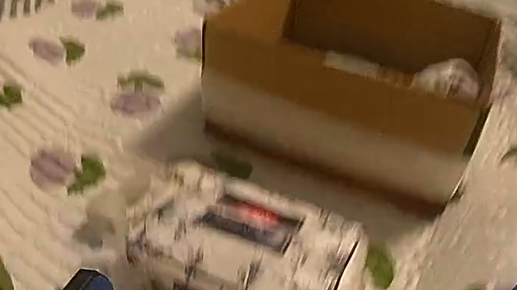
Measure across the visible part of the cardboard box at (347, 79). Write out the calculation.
True size ≈ 21.1 cm
Opposite edges: (203, 33), (484, 123)
Size in the image = sqrt((484 - 203)^2 + (123 - 33)^2) = 295 px
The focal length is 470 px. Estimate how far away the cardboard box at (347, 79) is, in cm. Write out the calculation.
Distance from the camera = focal length * true size / size in the image = 470 * 21.1 / 295 = 33.6 cm
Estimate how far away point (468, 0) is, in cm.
66.3
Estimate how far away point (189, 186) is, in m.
0.280
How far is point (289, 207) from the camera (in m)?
0.276
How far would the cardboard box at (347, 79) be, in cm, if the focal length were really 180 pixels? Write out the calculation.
Distance from the camera = focal length * true size / size in the image = 180 * 21.1 / 295 = 12.9 cm
